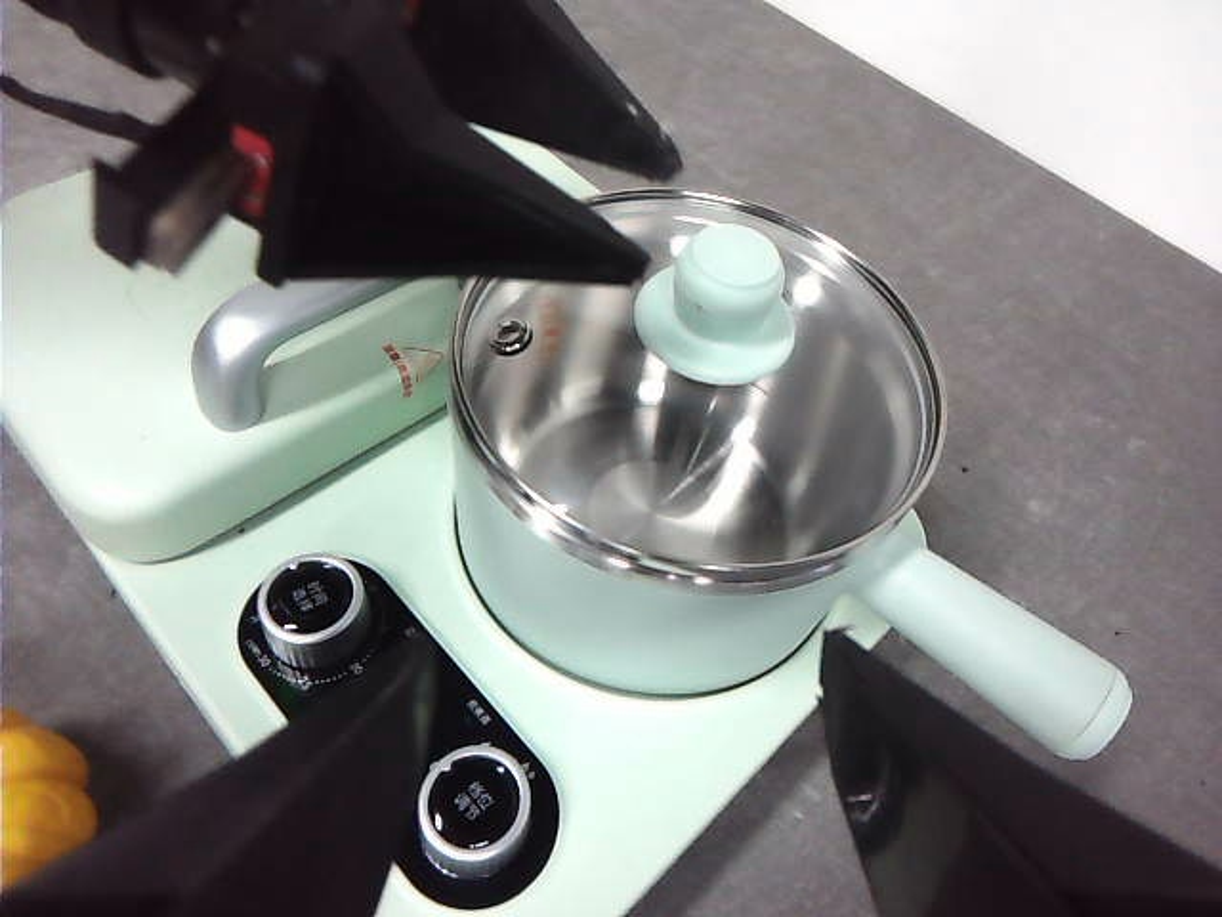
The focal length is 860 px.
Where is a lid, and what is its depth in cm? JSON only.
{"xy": [718, 421], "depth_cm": 31.5}
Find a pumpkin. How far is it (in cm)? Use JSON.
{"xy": [48, 816], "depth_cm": 26.6}
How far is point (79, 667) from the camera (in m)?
0.333
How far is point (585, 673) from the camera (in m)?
0.295
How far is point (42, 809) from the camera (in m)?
0.265
